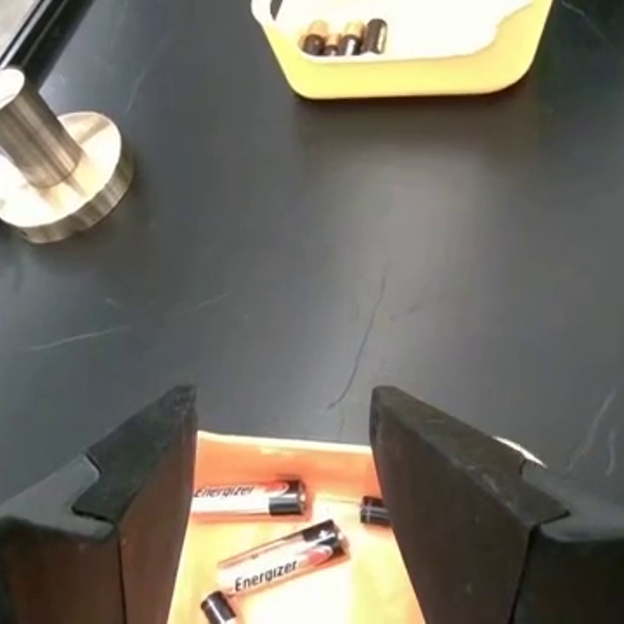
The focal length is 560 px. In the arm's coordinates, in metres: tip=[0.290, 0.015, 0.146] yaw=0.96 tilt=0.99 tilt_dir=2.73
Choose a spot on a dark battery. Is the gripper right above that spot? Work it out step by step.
Dark battery: pixel (370, 517)
Spot straight below the gripper: (369, 570)
Gap right in the picture ~ 0.004 m
Gap up in the picture ~ 0.019 m
Picture right, in the arm's axes = (cos(yaw), sin(yaw)) = (cos(0.96), sin(0.96)) = (0.574, 0.819)
Picture up, in the arm's axes = (-sin(yaw), cos(yaw)) = (-0.819, 0.574)
Move = gap right * picture right + gap up * picture up = 0.004 * (0.574, 0.819) + 0.019 * (-0.819, 0.574) = (-0.013, 0.014) m
Target = tip + move = (0.290, 0.015) + (-0.013, 0.014) = (0.277, 0.029) m
Length of the move = sqrt((-0.013)**2 + 0.014**2) = 0.019 m
Lined up (within 0.02 m)? 0.019 < 0.02, so yes
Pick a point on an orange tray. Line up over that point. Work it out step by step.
Orange tray: pixel (354, 591)
Spot straight below the gripper: (369, 570)
Gap right in the picture ~ -0.007 m
Gap up in the picture ~ -0.007 m
Picture right, in the arm's axes = (cos(yaw), sin(yaw)) = (cos(0.96), sin(0.96)) = (0.574, 0.819)
Picture up, in the arm's axes = (-sin(yaw), cos(yaw)) = (-0.819, 0.574)
Move = gap right * picture right + gap up * picture up = -0.007 * (0.574, 0.819) + (-0.007) * (-0.819, 0.574) = (0.002, -0.010) m
Target = tip + move = (0.290, 0.015) + (0.002, -0.010) = (0.292, 0.005) m
Length of the move = sqrt(0.002**2 + (-0.010)**2) = 0.010 m
Lined up before the move (within 0.02 m)? 0.010 < 0.02, so yes
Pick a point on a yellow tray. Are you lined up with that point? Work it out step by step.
Yellow tray: pixel (477, 71)
Spot straight below the gripper: (369, 570)
Gap right in the picture ~ 0.104 m
Gap up in the picture ~ 0.270 m
Picture right, in the arm's axes = (cos(yaw), sin(yaw)) = (cos(0.96), sin(0.96)) = (0.574, 0.819)
Picture up, in the arm's axes = (-sin(yaw), cos(yaw)) = (-0.819, 0.574)
Move = gap right * picture right + gap up * picture up = 0.104 * (0.574, 0.819) + 0.270 * (-0.819, 0.574) = (-0.161, 0.240) m
Target = tip + move = (0.290, 0.015) + (-0.161, 0.240) = (0.129, 0.255) m
Length of the move = sqrt((-0.161)**2 + 0.240**2) = 0.289 m
Lined up (within 0.02 m)? 0.289 >= 0.02, so no
